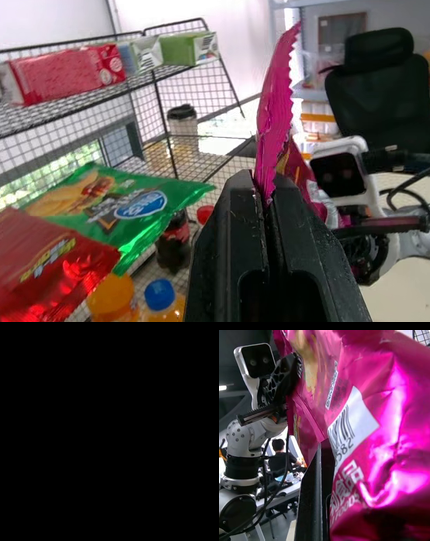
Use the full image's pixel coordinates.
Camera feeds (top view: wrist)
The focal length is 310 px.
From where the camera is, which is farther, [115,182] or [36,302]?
[115,182]

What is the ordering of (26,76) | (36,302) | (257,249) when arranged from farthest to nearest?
1. (26,76)
2. (36,302)
3. (257,249)

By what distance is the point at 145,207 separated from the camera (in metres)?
0.298

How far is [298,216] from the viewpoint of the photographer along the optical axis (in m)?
0.070

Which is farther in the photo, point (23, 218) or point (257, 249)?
point (23, 218)

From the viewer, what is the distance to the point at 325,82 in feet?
4.138

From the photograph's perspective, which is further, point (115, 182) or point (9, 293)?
point (115, 182)

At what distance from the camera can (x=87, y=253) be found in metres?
0.236

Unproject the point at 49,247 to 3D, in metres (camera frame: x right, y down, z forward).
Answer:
(-0.132, 0.069, 0.248)

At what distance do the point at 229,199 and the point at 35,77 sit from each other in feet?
0.961

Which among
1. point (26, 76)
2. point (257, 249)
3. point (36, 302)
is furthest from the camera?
point (26, 76)

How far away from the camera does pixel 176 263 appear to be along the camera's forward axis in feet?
1.630

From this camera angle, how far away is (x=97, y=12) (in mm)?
945

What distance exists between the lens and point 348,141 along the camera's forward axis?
24.2 centimetres

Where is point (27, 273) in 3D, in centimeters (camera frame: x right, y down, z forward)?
(-13.5, 8.2, 22.6)

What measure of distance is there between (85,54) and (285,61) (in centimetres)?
30.2

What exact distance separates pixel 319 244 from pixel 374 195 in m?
0.202

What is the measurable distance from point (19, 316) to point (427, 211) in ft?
1.151

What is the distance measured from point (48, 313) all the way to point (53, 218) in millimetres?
128

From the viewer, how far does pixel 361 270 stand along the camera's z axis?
28.8 centimetres

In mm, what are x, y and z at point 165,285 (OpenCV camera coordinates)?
(-48, 120, 296)

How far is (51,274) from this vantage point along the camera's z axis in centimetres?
22.2
